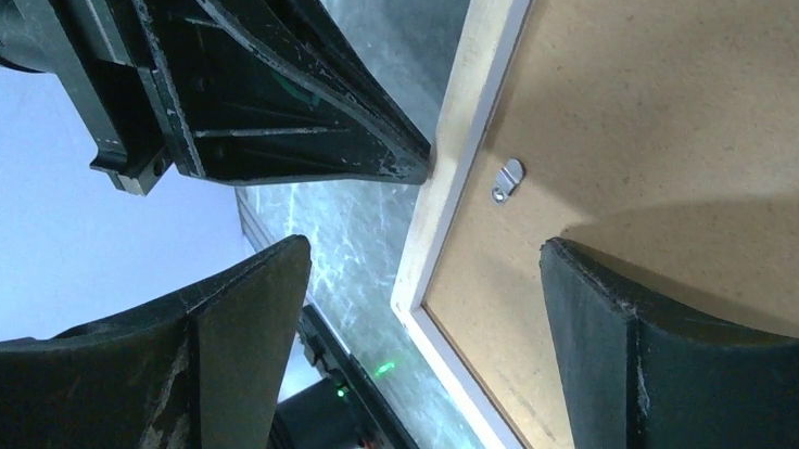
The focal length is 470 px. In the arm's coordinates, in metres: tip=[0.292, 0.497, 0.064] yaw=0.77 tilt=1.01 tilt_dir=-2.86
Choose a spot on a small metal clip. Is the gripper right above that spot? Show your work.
Small metal clip: at (510, 175)
Spot straight below the gripper: (505, 214)
Gap right in the image ≈ 0.003 m
Gap up in the image ≈ 0.017 m
Image right, in the arm's axes = (cos(yaw), sin(yaw)) = (cos(0.77), sin(0.77)) = (0.718, 0.696)
Image up, in the arm's axes = (-sin(yaw), cos(yaw)) = (-0.696, 0.718)
Move = gap right * image right + gap up * image up = 0.003 * (0.718, 0.696) + 0.017 * (-0.696, 0.718) = (-0.010, 0.014) m
Goal = tip + move = (0.292, 0.497) + (-0.010, 0.014) = (0.282, 0.511) m
Length of the move = sqrt((-0.010)^2 + 0.014^2) = 0.017 m
Lined up (within 0.02 m)? 0.017 < 0.02, so yes
